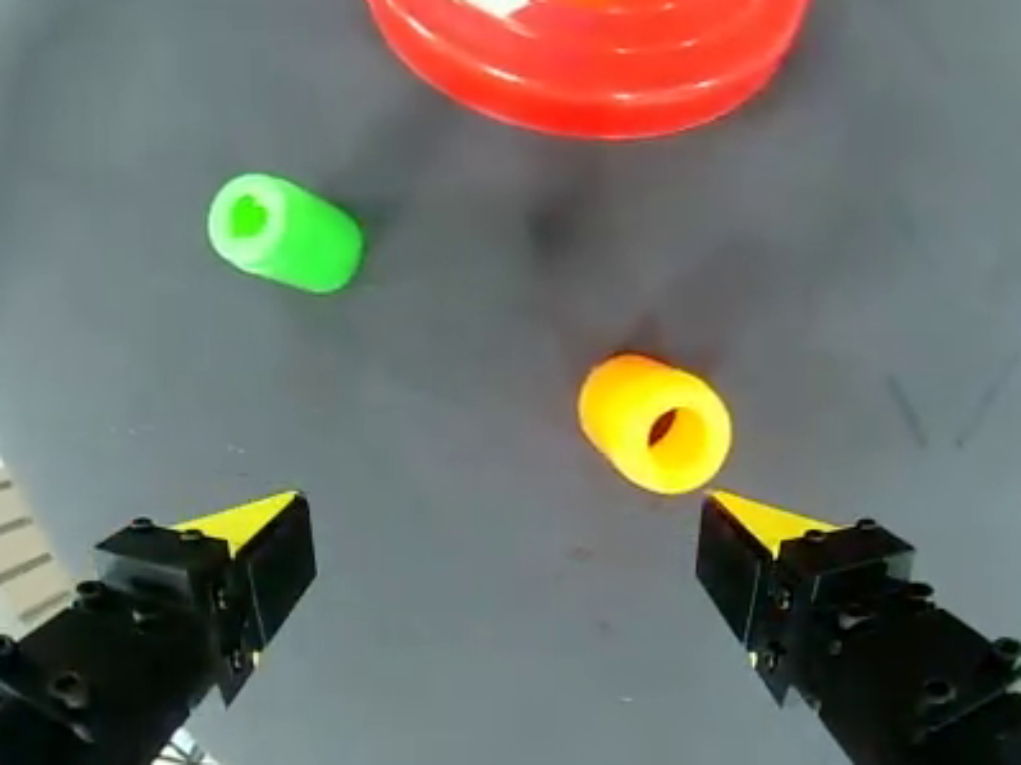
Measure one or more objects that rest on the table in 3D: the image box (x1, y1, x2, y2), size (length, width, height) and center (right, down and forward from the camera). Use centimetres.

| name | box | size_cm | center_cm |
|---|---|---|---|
| yellow cylinder | [578, 353, 732, 494] | [3.2, 2.6, 5.3] | [3.4, 0.9, 13.9] |
| green cylinder | [207, 174, 363, 294] | [2.6, 2.3, 5.4] | [-5.8, -3.6, 13.8] |

